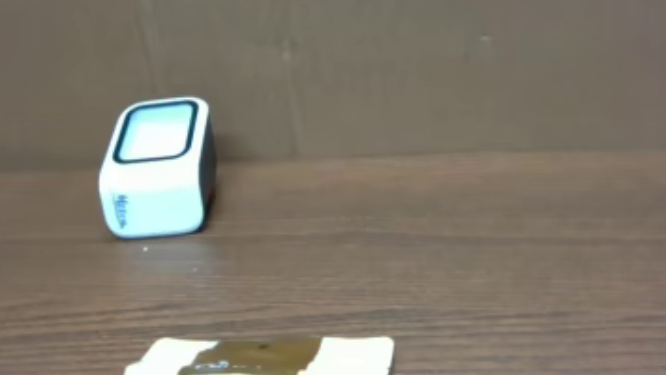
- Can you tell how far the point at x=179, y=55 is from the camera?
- 0.635 m
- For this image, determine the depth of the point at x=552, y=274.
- 0.427 m
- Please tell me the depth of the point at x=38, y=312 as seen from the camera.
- 0.447 m
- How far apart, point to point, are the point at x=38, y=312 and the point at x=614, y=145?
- 0.536 m
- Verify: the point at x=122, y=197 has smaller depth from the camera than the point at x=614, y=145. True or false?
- true
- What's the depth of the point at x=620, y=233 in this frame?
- 0.466 m
